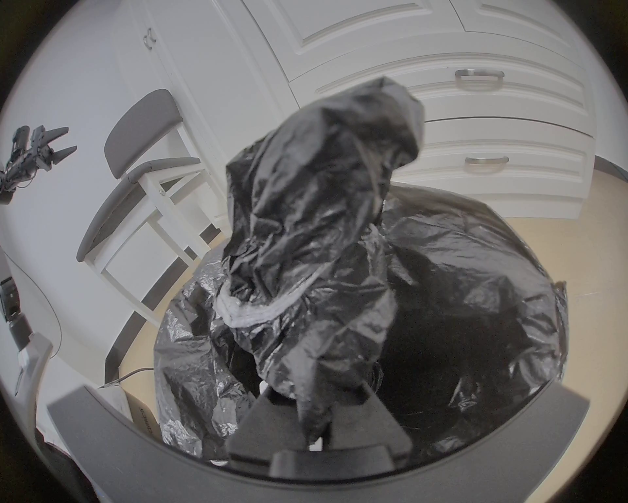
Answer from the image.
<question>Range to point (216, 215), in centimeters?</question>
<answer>About 83.4 cm</answer>
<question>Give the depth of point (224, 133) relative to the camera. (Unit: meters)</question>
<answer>About 0.454 m</answer>
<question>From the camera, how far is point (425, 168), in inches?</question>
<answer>About 13.0 in</answer>
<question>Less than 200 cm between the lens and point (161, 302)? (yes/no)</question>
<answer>Yes</answer>
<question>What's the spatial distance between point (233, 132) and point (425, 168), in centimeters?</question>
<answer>About 56.4 cm</answer>
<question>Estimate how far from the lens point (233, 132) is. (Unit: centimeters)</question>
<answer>About 44.2 cm</answer>
